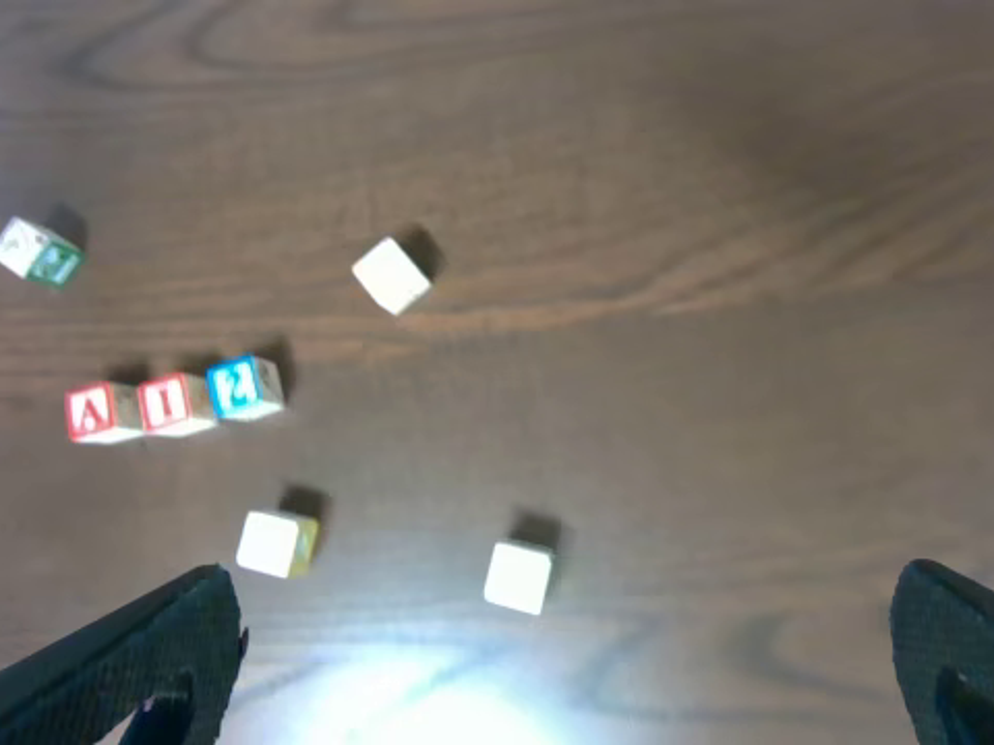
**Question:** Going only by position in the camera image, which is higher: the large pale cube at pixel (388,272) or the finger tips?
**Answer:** the large pale cube at pixel (388,272)

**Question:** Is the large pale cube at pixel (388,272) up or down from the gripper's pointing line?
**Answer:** down

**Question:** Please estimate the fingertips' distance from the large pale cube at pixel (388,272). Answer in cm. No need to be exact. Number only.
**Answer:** 34

